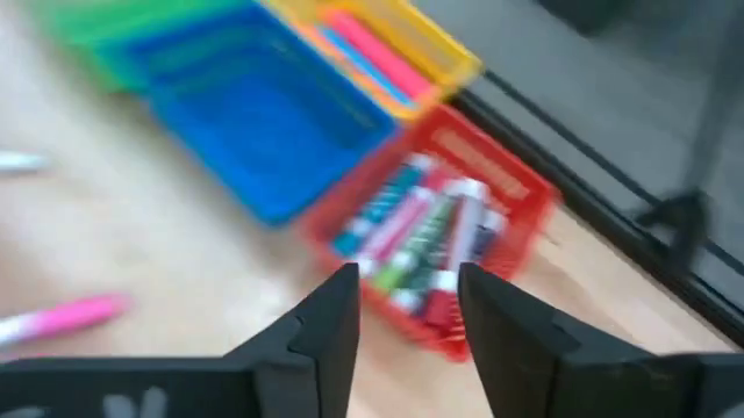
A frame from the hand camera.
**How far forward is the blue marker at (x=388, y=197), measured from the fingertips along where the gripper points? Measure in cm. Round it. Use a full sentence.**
Only counting the approach direction, the blue marker at (x=388, y=197) is forward of the fingertip plane by 16 centimeters.

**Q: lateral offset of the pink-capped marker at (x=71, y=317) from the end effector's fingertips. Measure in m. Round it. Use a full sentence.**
The left-right offset of the pink-capped marker at (x=71, y=317) with respect to the end effector is 0.17 meters left.

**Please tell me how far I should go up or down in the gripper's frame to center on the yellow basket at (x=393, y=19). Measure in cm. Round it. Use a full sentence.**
For the arm to point straight at the yellow basket at (x=393, y=19), its up/down shift in gripper coordinates is 10 centimeters up.

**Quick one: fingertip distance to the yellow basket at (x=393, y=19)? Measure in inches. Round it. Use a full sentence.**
Distance from the claw tips to the yellow basket at (x=393, y=19) is estimated at 12 inches.

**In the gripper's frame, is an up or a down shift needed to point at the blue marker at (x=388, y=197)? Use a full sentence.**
In the end effector's frame, pointing straight at the blue marker at (x=388, y=197) requires the gripper to move down.

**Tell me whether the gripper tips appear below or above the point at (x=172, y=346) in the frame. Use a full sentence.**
The gripper tips appear above the point at (x=172, y=346) in the frame.

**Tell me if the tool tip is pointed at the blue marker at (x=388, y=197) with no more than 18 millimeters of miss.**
no

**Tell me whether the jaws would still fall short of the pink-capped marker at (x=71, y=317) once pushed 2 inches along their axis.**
yes

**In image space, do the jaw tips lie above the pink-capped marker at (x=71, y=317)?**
Yes.

